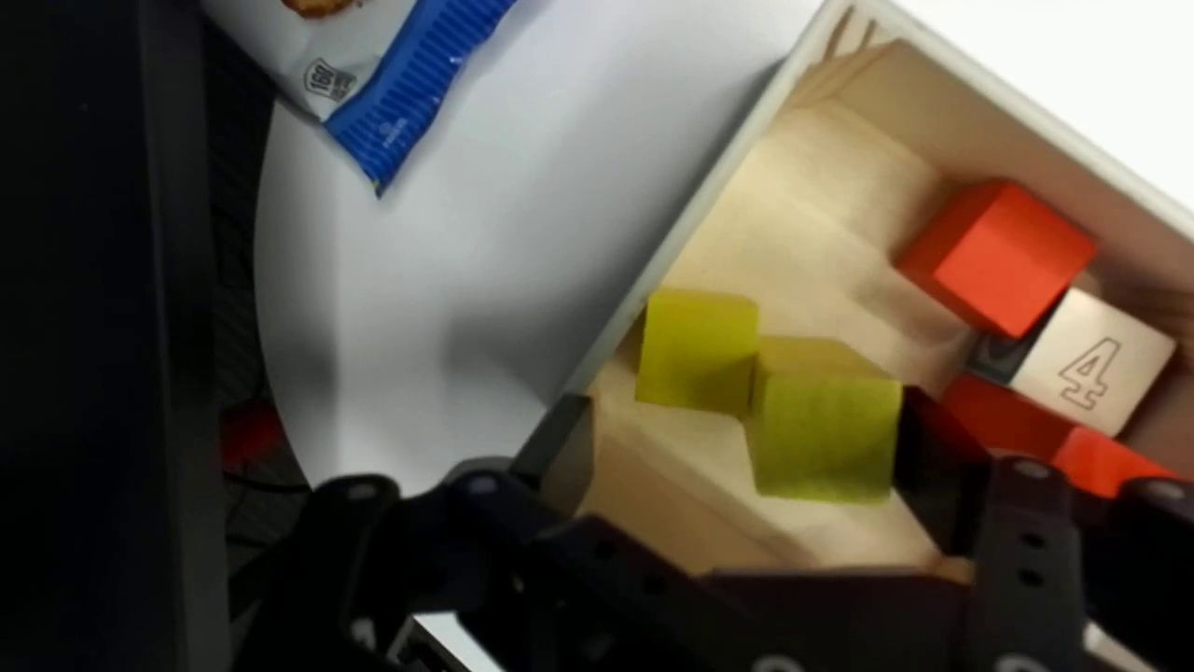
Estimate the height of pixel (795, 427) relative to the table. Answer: 65 millimetres
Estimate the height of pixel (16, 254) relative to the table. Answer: 91 millimetres
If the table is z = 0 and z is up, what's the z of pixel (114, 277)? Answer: 92 millimetres
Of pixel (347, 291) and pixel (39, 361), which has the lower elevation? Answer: Pixel (347, 291)
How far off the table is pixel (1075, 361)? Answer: 34 millimetres
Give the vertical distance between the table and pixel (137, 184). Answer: 92 millimetres
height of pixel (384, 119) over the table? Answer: 16 millimetres
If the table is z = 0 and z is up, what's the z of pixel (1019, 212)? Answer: 30 millimetres
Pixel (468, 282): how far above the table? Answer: 0 millimetres
